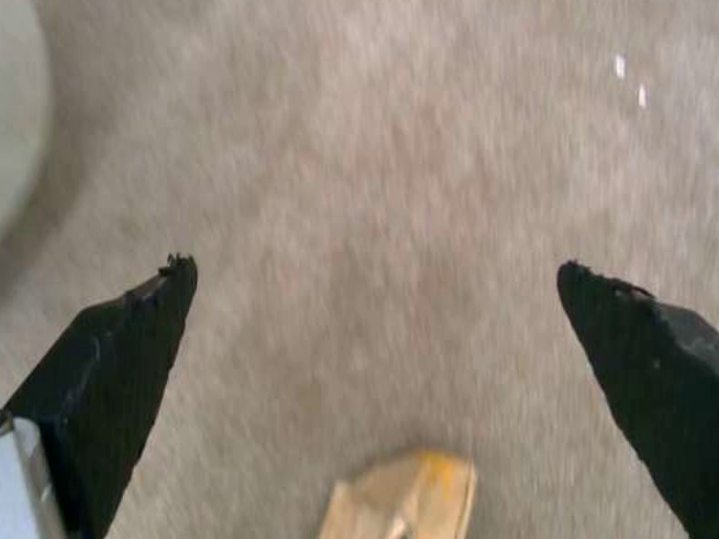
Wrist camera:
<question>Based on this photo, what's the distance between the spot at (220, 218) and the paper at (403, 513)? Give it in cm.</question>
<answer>22.7 cm</answer>
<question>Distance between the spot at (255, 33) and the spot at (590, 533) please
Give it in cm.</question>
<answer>41.6 cm</answer>
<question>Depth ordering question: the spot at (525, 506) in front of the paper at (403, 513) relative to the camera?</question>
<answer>no</answer>
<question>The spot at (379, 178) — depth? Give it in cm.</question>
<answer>37.6 cm</answer>
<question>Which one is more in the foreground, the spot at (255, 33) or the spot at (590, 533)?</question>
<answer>the spot at (590, 533)</answer>
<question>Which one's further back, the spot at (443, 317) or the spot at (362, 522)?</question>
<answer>the spot at (443, 317)</answer>
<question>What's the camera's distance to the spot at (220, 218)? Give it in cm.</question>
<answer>36.6 cm</answer>
